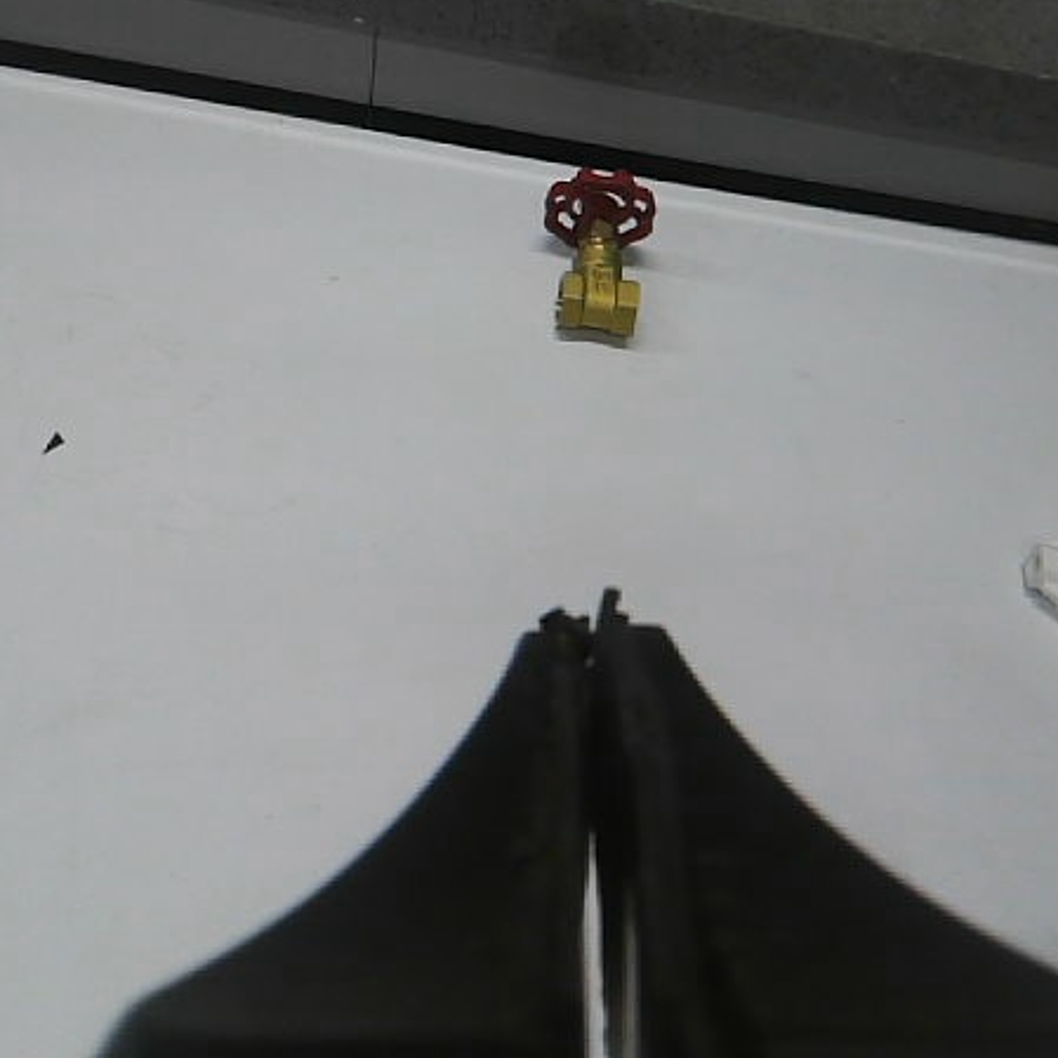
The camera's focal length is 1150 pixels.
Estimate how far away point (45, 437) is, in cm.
41.4
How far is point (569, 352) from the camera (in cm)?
49.9
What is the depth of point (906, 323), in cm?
55.7
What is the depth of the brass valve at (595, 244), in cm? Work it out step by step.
Physical size ~ 7.3 cm
Opposite edges: (584, 329), (605, 172)
Apparent size = sqrt((605 - 584)**2 + (329 - 172)**2) = 158 px
Distance from the camera = focal length * physical size / apparent size = 1150 * 7.3 / 158 = 53.1 cm
